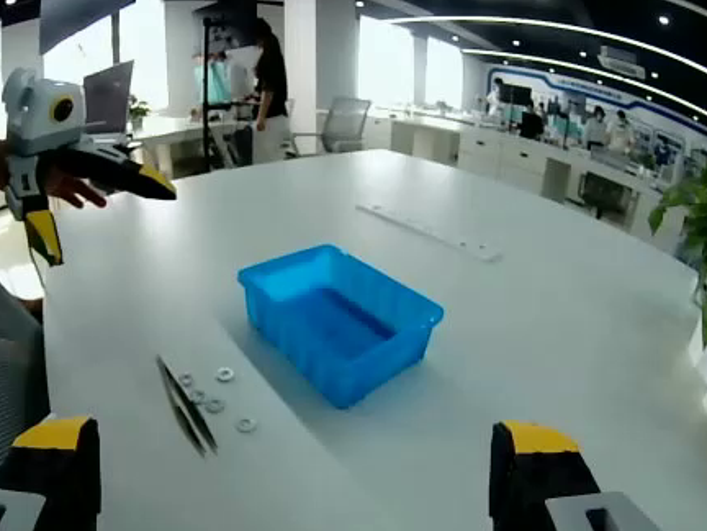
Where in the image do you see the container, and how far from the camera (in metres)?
(337, 320), 0.355 metres

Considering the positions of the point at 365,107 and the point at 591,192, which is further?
the point at 591,192

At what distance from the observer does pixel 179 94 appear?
128.16 inches

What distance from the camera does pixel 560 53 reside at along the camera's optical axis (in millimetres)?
4216

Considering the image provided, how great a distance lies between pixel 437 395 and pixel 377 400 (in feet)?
0.176

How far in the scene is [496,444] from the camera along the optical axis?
9.9 centimetres

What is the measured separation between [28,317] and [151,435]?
0.239 m

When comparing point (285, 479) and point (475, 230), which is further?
point (475, 230)

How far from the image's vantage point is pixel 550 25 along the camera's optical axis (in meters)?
3.383

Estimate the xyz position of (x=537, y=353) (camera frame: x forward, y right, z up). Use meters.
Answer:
(0.330, 0.202, -0.092)

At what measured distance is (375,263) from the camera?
481mm

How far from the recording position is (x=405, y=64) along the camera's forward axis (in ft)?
14.841

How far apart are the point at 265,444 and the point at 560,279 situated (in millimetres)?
487

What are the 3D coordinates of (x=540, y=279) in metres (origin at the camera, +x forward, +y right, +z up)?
(0.478, 0.290, -0.020)

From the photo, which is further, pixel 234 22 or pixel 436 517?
pixel 234 22

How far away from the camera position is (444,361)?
1.033 ft

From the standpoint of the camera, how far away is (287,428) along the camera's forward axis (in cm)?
23.4

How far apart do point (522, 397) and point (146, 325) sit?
38.1 cm
